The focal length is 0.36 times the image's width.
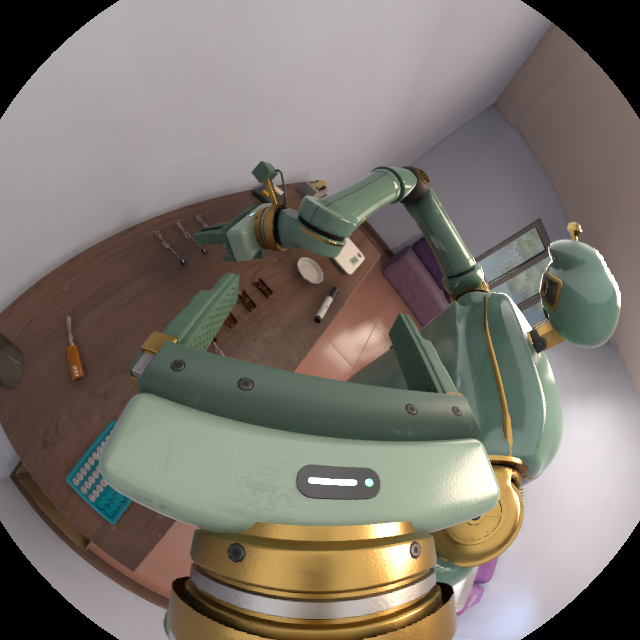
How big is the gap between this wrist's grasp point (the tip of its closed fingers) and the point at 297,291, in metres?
0.39

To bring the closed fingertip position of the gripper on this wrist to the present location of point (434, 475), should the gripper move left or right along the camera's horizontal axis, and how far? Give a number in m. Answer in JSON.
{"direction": "right", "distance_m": 0.030}

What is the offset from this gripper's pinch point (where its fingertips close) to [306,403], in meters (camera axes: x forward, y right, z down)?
(-0.095, -0.003, 0.032)

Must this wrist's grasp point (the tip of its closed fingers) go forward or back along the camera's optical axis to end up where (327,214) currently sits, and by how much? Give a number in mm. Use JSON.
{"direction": "forward", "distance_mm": 90}

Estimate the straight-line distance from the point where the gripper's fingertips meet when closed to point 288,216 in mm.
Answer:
171

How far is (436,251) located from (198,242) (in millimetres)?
479

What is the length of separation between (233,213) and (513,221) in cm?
316.5

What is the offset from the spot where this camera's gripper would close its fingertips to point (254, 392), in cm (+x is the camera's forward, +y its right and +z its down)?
(-9.6, -1.7, 2.8)

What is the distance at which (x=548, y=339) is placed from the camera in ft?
0.67

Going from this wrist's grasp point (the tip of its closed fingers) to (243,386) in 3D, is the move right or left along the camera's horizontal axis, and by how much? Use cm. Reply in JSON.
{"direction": "left", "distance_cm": 2.0}

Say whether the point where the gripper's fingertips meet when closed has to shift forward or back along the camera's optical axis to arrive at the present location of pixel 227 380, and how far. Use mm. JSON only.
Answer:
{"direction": "back", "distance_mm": 96}

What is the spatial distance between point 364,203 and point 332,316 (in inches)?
12.82

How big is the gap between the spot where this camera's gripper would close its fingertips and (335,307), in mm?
447

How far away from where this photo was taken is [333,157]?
807mm

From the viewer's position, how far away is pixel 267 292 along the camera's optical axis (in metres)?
0.48

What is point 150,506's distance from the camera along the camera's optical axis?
0.084ft

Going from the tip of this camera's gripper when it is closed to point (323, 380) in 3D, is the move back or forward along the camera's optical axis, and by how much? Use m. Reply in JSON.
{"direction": "back", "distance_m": 0.086}

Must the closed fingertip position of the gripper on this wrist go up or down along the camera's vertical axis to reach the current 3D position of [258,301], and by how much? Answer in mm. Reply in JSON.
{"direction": "up", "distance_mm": 29}

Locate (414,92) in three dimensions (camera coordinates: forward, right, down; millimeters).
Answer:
(546, 393, -947)

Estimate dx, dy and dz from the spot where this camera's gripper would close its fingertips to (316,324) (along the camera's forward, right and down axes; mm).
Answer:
(377, -7, 20)
